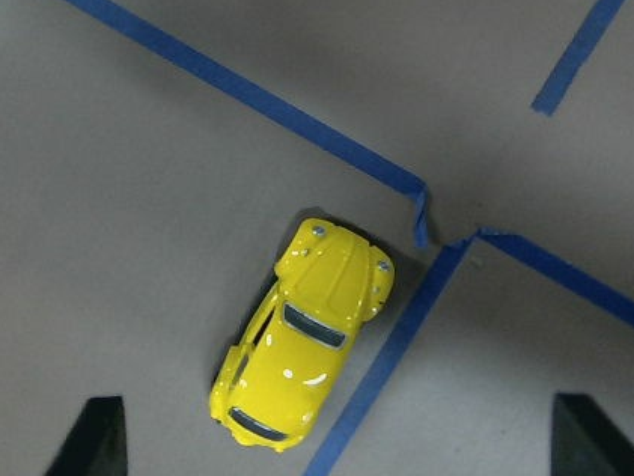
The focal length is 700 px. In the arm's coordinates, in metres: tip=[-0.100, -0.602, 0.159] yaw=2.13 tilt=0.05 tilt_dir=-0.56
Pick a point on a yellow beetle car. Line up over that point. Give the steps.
Yellow beetle car: pixel (277, 375)
Where the gripper would land: (331, 247)
Offset right in the picture ≈ -0.024 m
Offset up in the picture ≈ -0.051 m
Picture right, in the arm's axes = (cos(yaw), sin(yaw)) = (cos(2.13), sin(2.13)) = (-0.531, 0.848)
Picture up, in the arm's axes = (-sin(yaw), cos(yaw)) = (-0.848, -0.531)
Move = offset right * picture right + offset up * picture up = -0.024 * (-0.531, 0.848) + (-0.051) * (-0.848, -0.531) = (0.056, 0.007) m
New position = tip + move = (-0.100, -0.602) + (0.056, 0.007) = (-0.044, -0.595) m
Distance to move = sqrt(0.056^2 + 0.007^2) = 0.056 m
Already lined up (within 0.02 m)? 0.056 >= 0.02, so no
